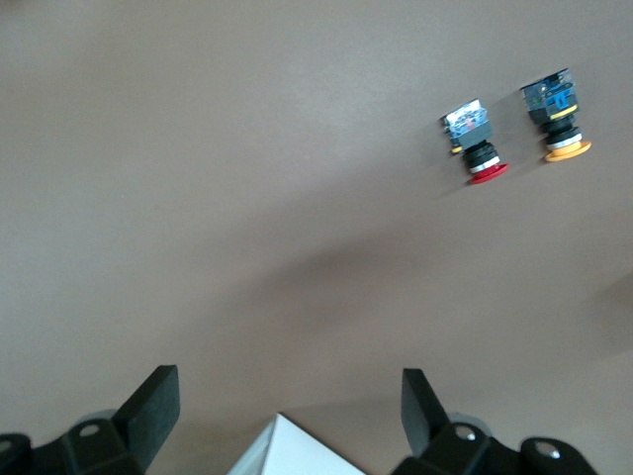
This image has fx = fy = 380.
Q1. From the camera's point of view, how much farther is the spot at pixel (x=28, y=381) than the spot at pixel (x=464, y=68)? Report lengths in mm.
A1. That's about 136 millimetres.

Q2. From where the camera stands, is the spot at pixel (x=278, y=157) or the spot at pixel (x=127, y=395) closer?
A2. I'd say the spot at pixel (x=278, y=157).

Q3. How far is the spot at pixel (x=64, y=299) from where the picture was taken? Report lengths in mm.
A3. About 483 millimetres from the camera.

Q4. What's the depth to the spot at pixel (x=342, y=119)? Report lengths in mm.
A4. Around 404 millimetres.

